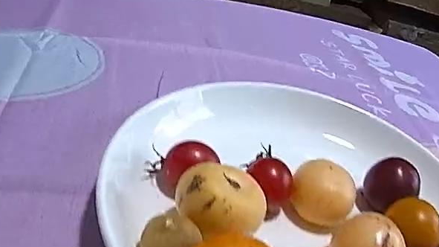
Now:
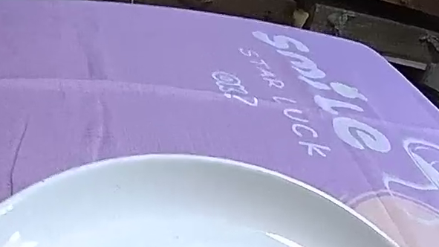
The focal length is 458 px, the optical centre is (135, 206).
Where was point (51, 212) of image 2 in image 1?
[198, 107]
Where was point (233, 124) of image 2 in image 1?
[317, 87]
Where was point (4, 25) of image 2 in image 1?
[132, 7]
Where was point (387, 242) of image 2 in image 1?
[429, 155]
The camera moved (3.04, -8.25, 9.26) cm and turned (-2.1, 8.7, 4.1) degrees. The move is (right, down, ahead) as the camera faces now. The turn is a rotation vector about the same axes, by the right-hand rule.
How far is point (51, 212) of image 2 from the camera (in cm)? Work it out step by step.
Same point in image 1: (198, 107)
Lens distortion: small
Without the rotation = (198, 107) rotated by (2.1, -8.7, -4.1) degrees = (121, 88)
Shift in y = 88 - 212 = -124 px
Pixels from centre = 88 - 206 = -118 px
Depth = (focal length × move down - pixels from centre × move ahead) / shift = (458 × (-8.25) - (-118) × 9.26) / (-124) = (-3778.5 - (-1092.68)) / (-124) = -2685.82 / (-124) = 21.7 cm
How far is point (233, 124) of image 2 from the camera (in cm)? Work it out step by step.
Same point in image 1: (317, 87)
Lens distortion: too large to triangulate
Estimated depth ≈ 35.4 cm
